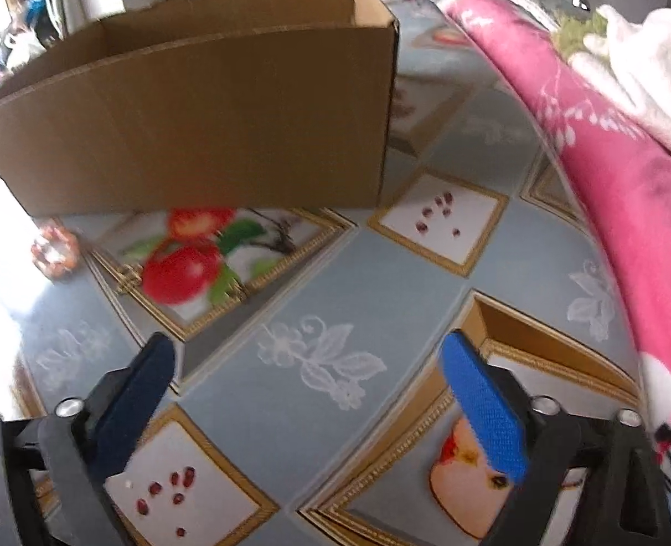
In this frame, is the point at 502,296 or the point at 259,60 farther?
the point at 502,296

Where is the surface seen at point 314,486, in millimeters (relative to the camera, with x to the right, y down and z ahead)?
(-7, 88, 120)

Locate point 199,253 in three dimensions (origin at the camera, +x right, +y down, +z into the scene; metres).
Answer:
(-0.079, -0.011, 0.187)

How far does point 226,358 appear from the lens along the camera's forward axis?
0.498ft

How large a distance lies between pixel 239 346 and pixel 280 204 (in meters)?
0.09

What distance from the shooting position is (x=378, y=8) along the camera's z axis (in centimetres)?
13.3

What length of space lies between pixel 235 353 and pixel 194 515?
0.265ft

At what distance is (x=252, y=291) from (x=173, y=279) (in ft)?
0.16

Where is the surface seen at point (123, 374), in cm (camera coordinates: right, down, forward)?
(-5.6, 2.9, 7.6)

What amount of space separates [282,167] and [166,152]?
0.217 ft

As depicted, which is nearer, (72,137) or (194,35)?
(72,137)

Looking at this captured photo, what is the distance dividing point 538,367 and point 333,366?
98 millimetres

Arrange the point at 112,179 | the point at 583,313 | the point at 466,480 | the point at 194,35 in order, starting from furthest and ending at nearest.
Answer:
the point at 194,35
the point at 112,179
the point at 583,313
the point at 466,480

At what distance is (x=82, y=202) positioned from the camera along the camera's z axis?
19.3cm

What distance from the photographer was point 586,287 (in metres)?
0.15

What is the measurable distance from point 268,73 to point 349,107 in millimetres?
41

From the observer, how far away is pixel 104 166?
6.56 inches

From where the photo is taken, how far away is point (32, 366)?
0.14m

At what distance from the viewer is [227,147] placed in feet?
0.53

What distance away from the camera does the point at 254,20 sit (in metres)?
0.27

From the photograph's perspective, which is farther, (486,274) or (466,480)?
(486,274)

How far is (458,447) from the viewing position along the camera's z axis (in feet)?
0.41

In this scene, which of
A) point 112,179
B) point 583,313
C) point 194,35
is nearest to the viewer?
point 583,313
